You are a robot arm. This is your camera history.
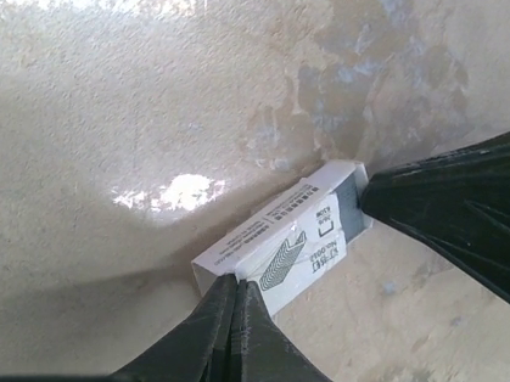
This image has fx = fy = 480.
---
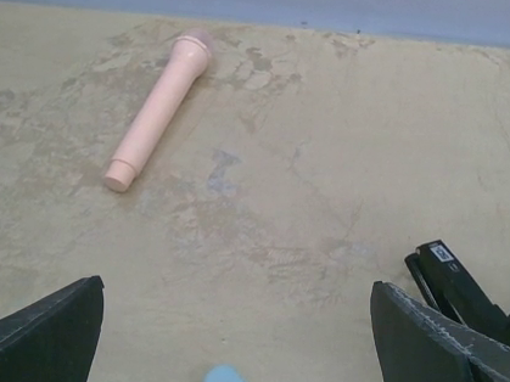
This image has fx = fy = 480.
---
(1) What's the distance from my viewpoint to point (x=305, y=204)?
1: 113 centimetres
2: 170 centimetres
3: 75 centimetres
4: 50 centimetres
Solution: 4
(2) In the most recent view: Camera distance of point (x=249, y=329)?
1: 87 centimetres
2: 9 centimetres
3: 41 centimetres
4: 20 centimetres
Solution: 3
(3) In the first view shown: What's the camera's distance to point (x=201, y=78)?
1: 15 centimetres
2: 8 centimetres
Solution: 1
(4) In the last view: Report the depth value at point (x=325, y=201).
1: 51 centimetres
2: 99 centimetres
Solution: 1
